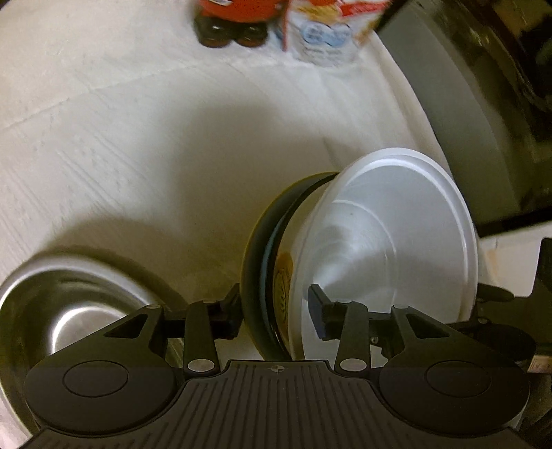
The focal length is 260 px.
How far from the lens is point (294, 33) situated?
8.77 inches

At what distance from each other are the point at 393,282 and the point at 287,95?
0.214 m

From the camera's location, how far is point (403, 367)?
0.055 m

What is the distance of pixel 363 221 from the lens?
0.191 metres

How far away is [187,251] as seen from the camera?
0.191 metres

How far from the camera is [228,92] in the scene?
22.9 cm

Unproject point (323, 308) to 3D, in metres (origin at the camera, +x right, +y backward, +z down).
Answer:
(0.019, -0.106, 0.035)

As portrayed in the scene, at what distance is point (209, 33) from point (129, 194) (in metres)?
0.195

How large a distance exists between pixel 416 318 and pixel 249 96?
0.240 m

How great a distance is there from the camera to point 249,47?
250mm

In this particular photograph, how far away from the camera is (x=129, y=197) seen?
0.593 feet

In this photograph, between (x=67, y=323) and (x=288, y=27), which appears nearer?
(x=67, y=323)

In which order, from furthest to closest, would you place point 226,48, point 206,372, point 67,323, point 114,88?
point 226,48 → point 114,88 → point 67,323 → point 206,372

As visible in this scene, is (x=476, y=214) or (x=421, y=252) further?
(x=476, y=214)

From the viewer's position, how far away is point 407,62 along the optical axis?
276mm

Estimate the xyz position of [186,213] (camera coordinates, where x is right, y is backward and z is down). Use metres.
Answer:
(-0.073, -0.196, -0.010)

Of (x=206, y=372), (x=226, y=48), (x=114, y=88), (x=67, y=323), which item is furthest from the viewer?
(x=226, y=48)

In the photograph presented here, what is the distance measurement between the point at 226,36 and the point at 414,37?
0.832 ft

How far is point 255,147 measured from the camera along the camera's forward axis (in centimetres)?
22.8

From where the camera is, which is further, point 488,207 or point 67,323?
point 488,207

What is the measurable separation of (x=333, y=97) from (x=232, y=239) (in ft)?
0.669

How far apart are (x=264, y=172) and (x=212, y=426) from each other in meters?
0.206

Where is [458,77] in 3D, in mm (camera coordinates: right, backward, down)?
(229, -229, -189)
